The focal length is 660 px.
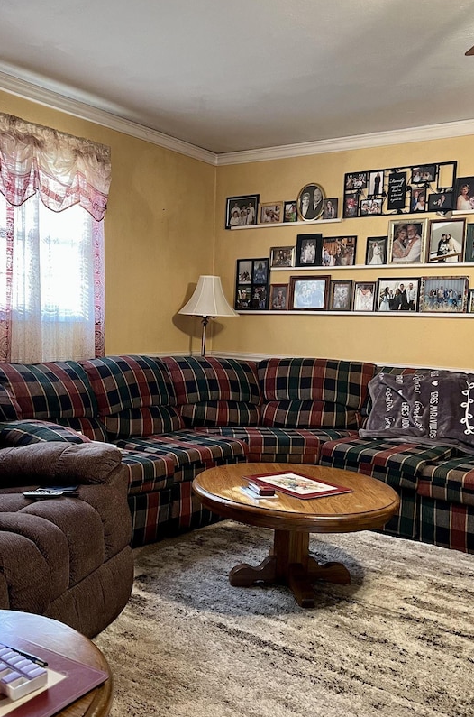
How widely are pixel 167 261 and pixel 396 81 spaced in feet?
6.54

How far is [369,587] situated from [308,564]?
0.91 feet

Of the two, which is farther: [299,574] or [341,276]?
[341,276]

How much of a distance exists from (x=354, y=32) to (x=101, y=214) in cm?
188

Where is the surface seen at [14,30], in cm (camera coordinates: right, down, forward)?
(-101, -148, 308)

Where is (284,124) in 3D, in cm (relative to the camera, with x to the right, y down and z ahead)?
(31, -151, 434)

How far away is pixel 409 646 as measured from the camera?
2.26 metres

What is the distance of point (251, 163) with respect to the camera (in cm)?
505

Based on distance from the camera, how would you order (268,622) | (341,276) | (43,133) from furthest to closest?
(341,276) > (43,133) > (268,622)

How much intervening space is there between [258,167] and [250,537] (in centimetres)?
286

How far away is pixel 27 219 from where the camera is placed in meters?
3.76

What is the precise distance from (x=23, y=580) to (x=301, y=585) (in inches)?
45.9

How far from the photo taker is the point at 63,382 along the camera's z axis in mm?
3595

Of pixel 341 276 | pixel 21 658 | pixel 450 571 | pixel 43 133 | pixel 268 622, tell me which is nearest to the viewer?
pixel 21 658

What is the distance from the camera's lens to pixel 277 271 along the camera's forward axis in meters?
4.94

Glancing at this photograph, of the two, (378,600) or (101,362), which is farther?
(101,362)

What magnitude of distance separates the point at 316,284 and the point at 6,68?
7.74 feet

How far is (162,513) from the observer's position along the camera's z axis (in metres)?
3.28

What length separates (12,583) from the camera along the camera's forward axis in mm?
1840

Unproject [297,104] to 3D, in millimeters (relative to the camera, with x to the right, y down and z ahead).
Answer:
(356, -1483, 3927)

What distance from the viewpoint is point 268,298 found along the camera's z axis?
16.4 ft

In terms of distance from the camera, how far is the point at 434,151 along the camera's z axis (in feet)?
13.9

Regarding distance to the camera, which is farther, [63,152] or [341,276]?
[341,276]
